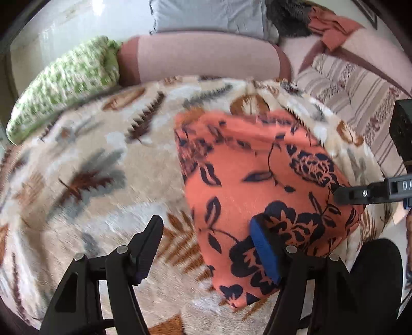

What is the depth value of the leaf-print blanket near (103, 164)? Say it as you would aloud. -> twenty-two centimetres
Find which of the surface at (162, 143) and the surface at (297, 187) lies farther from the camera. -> the surface at (162, 143)
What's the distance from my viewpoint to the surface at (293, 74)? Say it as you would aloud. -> sixty centimetres
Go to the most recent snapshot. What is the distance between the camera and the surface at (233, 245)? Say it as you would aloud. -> eleven centimetres
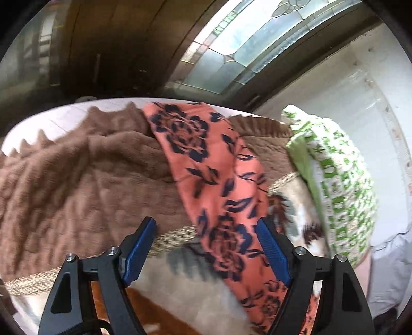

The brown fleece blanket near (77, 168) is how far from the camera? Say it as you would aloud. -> nine centimetres
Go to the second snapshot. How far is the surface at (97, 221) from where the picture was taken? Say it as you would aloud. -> nine centimetres
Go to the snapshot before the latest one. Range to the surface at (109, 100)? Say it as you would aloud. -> thirty-eight centimetres
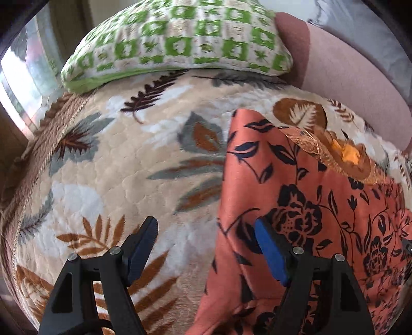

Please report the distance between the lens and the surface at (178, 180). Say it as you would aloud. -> sixteen centimetres
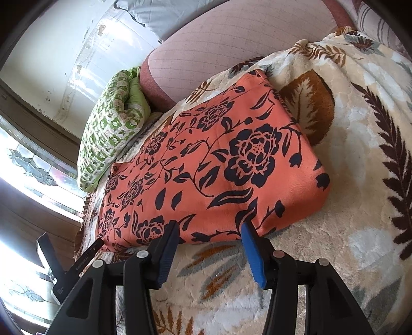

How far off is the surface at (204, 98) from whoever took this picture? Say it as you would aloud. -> thirty-four centimetres
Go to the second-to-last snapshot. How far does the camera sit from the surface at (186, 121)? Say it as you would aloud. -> twenty centimetres
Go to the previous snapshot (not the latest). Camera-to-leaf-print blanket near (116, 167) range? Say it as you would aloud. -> seventeen centimetres
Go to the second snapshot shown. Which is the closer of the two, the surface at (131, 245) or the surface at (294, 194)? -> the surface at (131, 245)
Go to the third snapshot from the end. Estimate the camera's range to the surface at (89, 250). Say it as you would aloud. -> eight centimetres
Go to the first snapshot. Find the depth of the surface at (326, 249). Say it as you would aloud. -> nine centimetres
